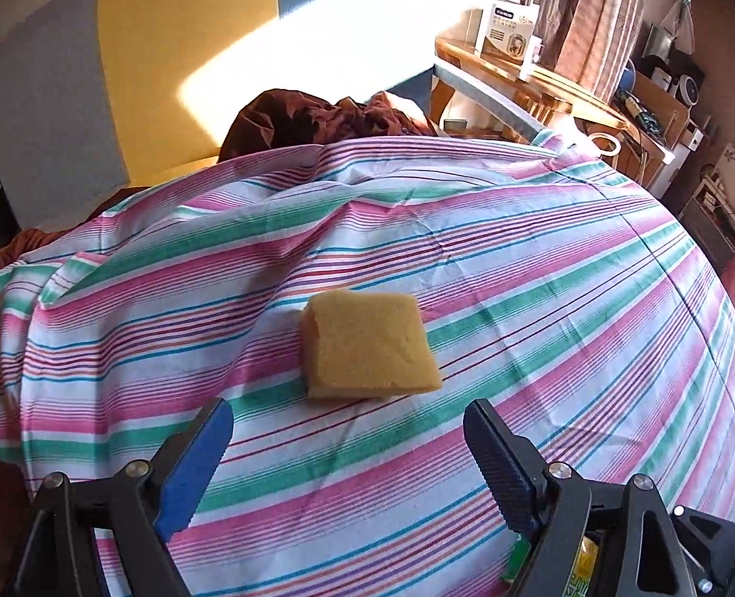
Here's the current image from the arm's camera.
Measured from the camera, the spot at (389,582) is 121 millimeters away.
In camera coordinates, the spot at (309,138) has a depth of 382 millimeters.
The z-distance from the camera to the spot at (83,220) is 511 millimeters.
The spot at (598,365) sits 213 millimeters from the camera.
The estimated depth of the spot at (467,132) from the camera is 1250 millimeters.
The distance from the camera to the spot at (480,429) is 97 millimeters.
